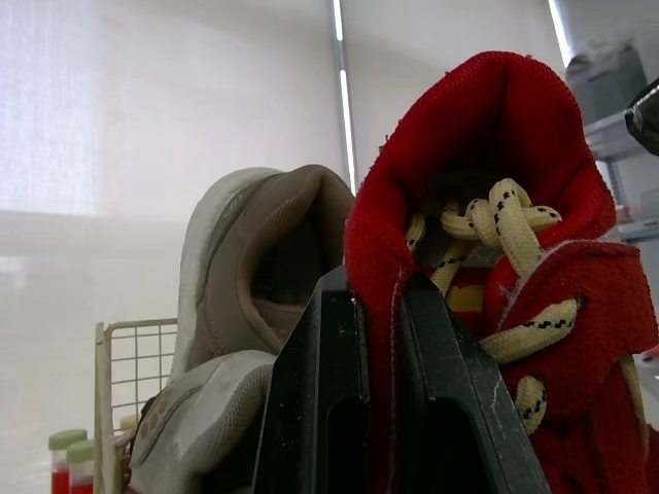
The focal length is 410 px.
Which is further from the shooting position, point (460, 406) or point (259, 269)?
point (259, 269)

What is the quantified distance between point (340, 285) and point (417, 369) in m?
0.023

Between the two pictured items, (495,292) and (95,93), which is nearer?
(495,292)

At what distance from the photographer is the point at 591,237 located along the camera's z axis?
8.1 cm

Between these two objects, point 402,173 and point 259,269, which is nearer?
point 402,173

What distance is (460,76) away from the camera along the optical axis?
8.5cm

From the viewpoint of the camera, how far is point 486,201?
0.093 metres

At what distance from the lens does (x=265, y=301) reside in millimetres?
191

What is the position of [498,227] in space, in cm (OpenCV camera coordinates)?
(3.5, -0.4, 8.5)

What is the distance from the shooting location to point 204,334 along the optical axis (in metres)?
0.173

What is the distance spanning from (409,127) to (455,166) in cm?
1.7

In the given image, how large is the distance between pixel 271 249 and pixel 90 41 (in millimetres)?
805

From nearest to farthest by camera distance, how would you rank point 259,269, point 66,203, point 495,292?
point 495,292 < point 259,269 < point 66,203

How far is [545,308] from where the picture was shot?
7.6 cm

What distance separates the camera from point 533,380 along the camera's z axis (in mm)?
75

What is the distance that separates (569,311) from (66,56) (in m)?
0.916

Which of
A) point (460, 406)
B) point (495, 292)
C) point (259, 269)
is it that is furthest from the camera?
point (259, 269)

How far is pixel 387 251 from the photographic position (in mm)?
76

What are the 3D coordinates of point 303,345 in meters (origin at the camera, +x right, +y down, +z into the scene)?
(-0.005, 0.016, 0.067)

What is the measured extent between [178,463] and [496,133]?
0.114m

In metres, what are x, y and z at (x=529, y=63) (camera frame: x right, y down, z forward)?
(0.042, -0.039, 0.085)

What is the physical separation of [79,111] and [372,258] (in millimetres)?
843

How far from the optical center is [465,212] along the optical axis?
0.096m
